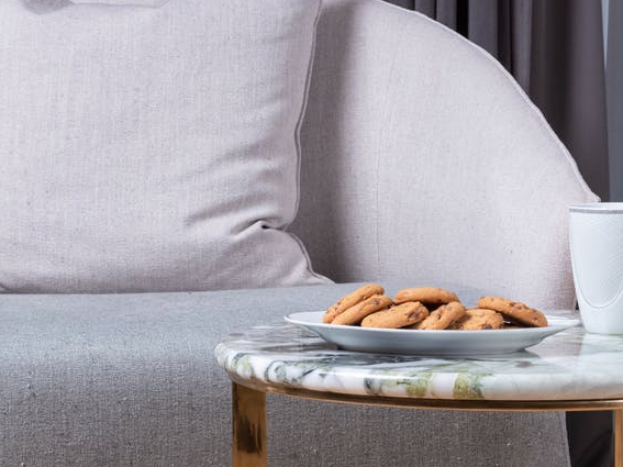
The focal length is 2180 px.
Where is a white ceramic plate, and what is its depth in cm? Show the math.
Position in the image: (431, 337)
Edges: (286, 319), (578, 324)
Size in pixels = √((578 - 286)² + (324 - 319)²) = 292 px
Real size ≈ 20.4 cm
Distance = focal length · real size / size in pixels = 2180 · 20.4 / 292 = 152.3 cm
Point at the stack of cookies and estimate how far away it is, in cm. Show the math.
Position in the image: (429, 311)
Edges: (327, 308), (547, 319)
Size in pixels = √((547 - 327)² + (319 - 308)²) = 220 px
Real size ≈ 15.5 cm
Distance = focal length · real size / size in pixels = 2180 · 15.5 / 220 = 153.6 cm
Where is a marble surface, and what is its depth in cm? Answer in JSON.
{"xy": [536, 367], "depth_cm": 145.4}
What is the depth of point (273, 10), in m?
2.309
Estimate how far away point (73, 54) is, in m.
2.230
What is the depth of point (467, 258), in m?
2.239
